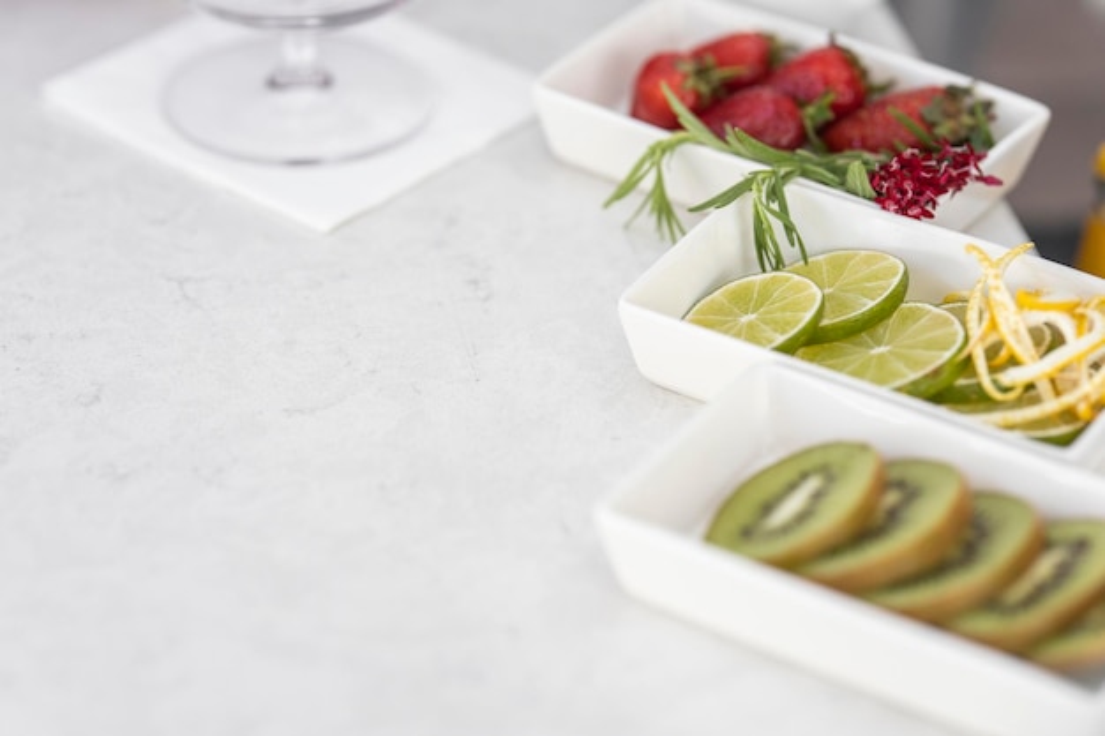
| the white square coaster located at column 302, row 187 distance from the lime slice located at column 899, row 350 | 22.3 centimetres. |
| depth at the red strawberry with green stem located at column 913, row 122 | 69.8 centimetres. |
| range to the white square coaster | 74.8 centimetres. |
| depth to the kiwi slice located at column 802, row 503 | 57.2 centimetres. |
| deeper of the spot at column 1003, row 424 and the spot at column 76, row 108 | The spot at column 76, row 108. |
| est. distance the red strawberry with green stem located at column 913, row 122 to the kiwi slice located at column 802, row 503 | 17.4 centimetres. |
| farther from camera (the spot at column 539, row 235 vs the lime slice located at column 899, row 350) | The spot at column 539, row 235. |
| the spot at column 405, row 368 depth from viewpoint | 66.7 centimetres. |
